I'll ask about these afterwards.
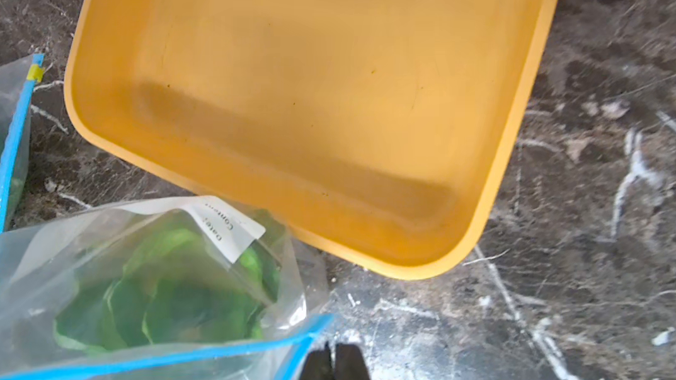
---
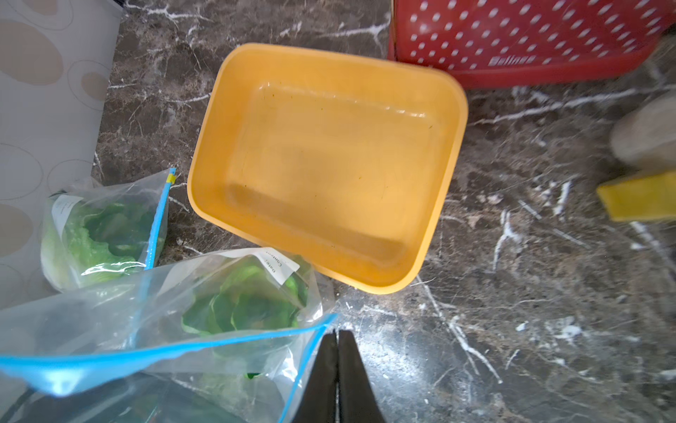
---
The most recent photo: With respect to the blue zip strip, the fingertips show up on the right side of the frame.
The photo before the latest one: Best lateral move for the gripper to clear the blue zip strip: right.
